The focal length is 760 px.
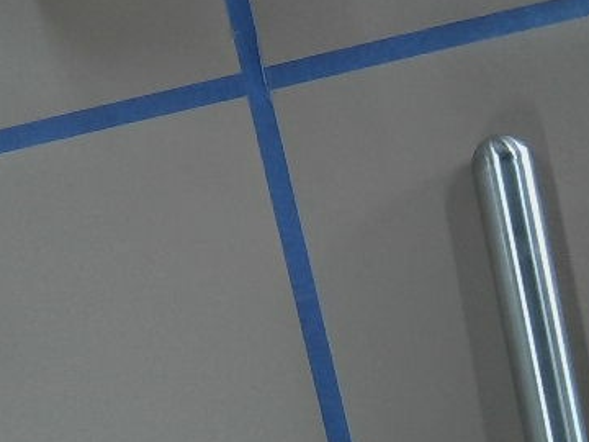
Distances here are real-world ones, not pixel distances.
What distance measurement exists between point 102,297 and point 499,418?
0.584ft

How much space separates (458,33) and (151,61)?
12.9cm

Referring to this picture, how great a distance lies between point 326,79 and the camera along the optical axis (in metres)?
0.324

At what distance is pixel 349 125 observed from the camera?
1.062 feet

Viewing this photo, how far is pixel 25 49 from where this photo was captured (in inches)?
12.79

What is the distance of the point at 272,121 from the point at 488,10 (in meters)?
0.101

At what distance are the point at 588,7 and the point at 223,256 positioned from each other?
184 millimetres

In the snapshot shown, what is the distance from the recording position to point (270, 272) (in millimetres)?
323

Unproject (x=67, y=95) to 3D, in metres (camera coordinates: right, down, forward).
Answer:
(-0.095, -0.052, 0.325)

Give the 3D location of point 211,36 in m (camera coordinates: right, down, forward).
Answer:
(-0.034, -0.076, 0.325)

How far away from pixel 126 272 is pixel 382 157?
4.66 inches

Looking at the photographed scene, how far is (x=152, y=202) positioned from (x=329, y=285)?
0.271ft

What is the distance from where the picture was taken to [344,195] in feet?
1.060

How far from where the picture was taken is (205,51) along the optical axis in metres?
0.324

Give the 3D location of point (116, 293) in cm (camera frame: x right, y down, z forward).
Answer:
(-7.5, 3.1, 32.3)

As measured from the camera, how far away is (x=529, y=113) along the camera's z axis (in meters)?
0.323

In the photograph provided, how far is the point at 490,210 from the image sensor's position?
311 millimetres

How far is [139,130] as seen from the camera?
324 mm
